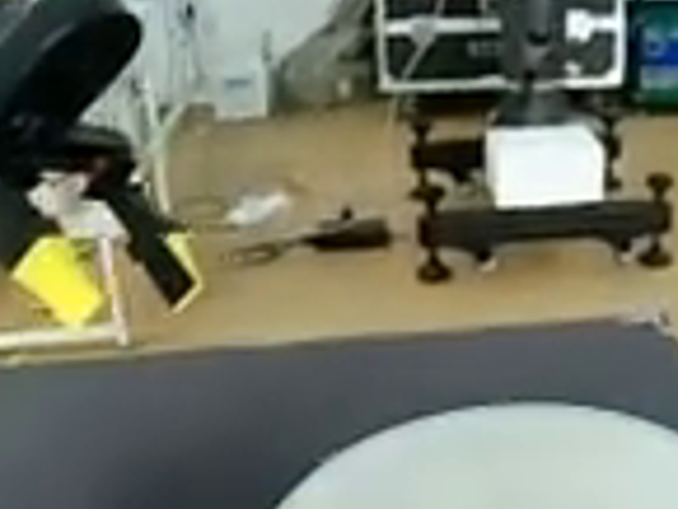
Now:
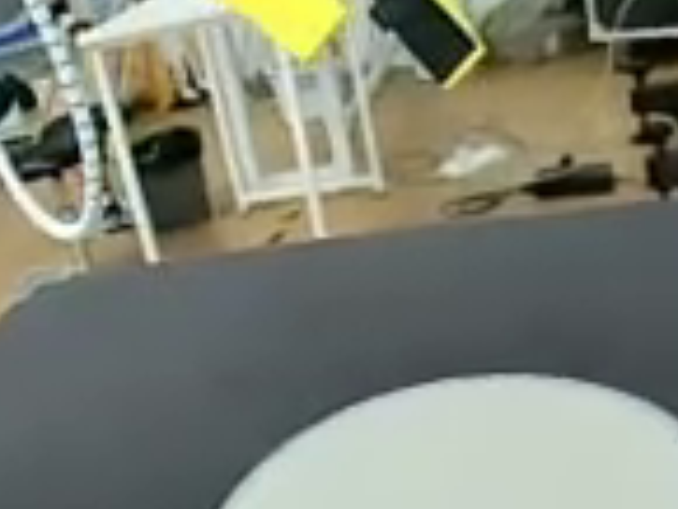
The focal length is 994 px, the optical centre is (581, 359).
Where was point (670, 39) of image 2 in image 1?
[456, 93]
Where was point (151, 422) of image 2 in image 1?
out of view
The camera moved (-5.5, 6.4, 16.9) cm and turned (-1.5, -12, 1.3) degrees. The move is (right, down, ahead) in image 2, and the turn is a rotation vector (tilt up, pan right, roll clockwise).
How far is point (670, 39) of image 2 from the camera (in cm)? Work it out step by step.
In image 1: (456, 93)
Lens distortion: too large to triangulate
Depth by eye ≈ 330.3 cm
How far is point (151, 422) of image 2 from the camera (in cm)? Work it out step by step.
In image 1: out of view, so can't triangulate
Depth by eye ≈ 45.3 cm
